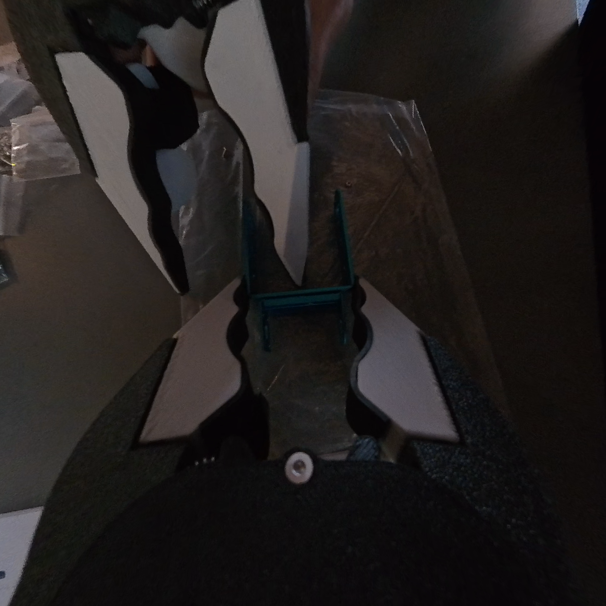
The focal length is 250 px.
- Tell me the distance from the viewpoint to the point at (x=500, y=393). Answer in a sentence.
- The camera's distance to the point at (x=500, y=393) comes out to 14.1 centimetres.
- Roughly how far is the blue U-shaped metal bracket located at (x=300, y=295) from the point at (x=500, y=393) in the actual scene? Answer in a sentence.
- The distance from the blue U-shaped metal bracket located at (x=300, y=295) to the point at (x=500, y=393) is 12.4 centimetres.
- what is distance of the point at (x=381, y=359) to the camera
Answer in a sentence.
- The z-distance from the camera to the point at (x=381, y=359) is 8.2 centimetres.
- Tell me if the point at (x=427, y=141) is farther away than the blue U-shaped metal bracket located at (x=300, y=295). True or false?
- true
